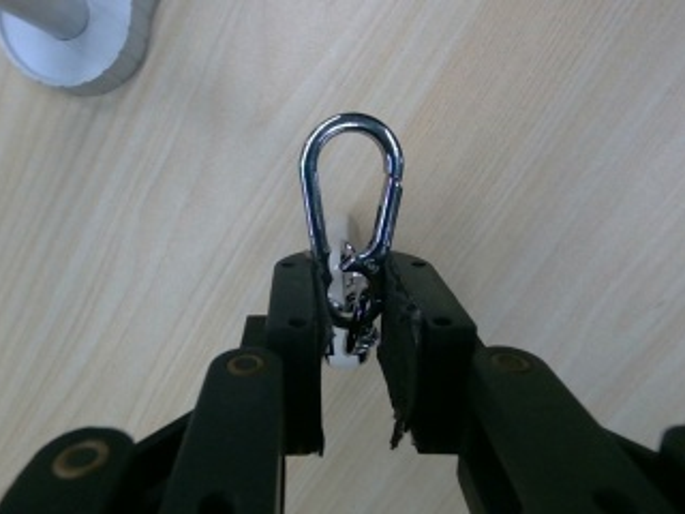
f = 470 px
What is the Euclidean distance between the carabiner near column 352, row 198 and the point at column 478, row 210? Looks like 2.1 inches.
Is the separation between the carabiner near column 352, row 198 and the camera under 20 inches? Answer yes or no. yes
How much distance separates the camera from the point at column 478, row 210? Maybe 7.9 inches.
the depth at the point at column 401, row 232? Looks like 8.0 inches.
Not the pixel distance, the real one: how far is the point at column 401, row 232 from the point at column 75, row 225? Close to 5.8 inches.
